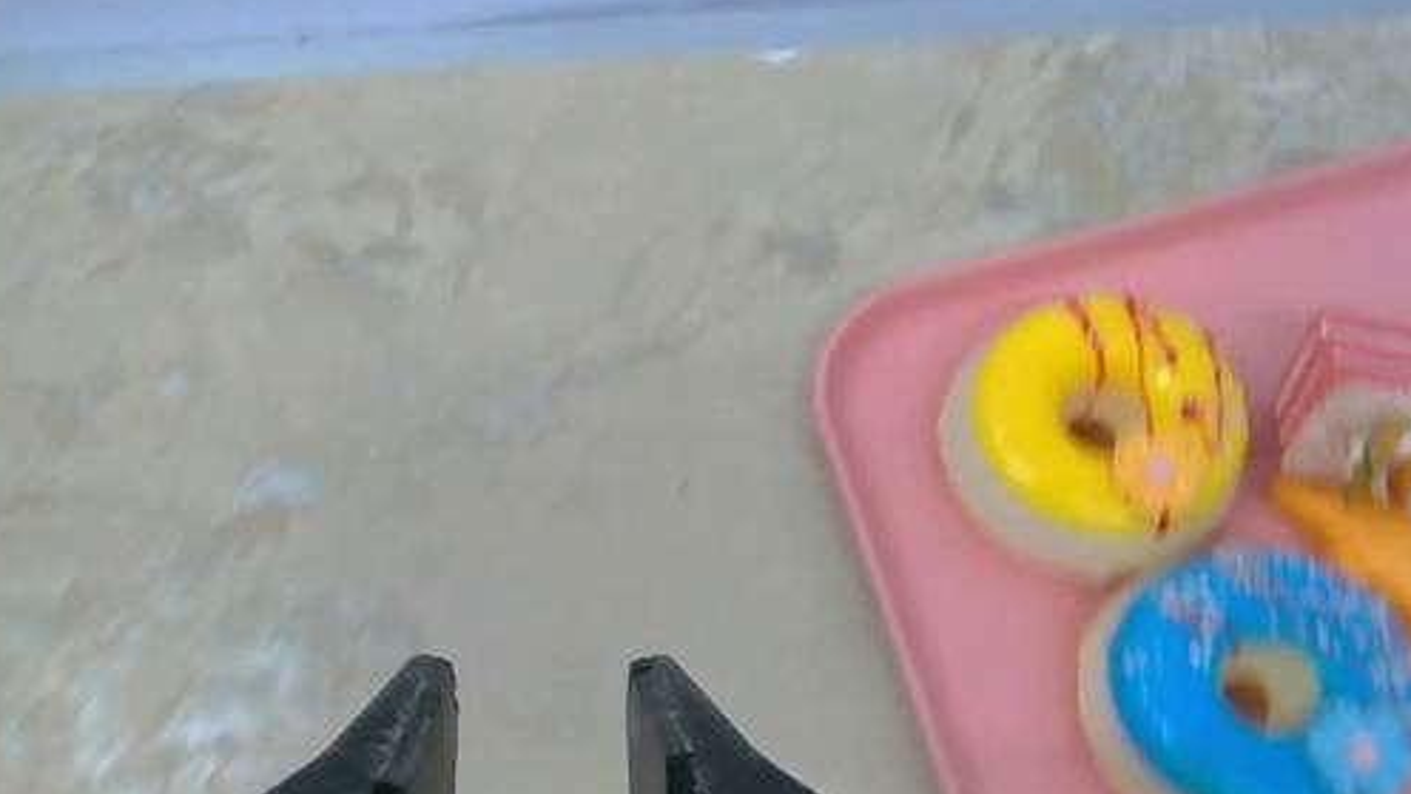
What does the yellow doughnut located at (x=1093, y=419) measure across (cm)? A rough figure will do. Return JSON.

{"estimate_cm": 7}

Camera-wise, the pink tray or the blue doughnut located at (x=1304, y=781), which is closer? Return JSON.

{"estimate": "blue doughnut"}

